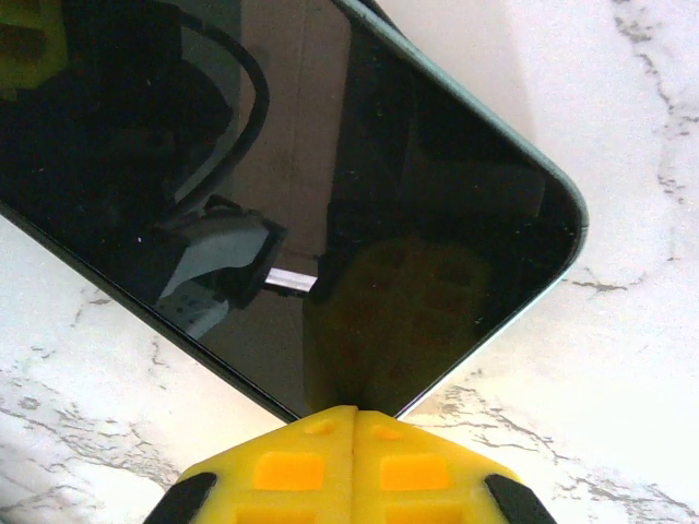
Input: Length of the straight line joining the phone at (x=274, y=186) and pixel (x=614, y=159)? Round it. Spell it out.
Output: six centimetres
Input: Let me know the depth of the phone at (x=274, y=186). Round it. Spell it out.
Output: eight centimetres
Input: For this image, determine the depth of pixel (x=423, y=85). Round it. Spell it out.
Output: eight centimetres
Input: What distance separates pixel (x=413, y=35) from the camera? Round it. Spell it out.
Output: eight centimetres
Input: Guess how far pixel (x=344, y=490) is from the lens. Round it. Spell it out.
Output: six centimetres
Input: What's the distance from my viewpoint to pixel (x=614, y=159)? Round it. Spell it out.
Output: eight centimetres
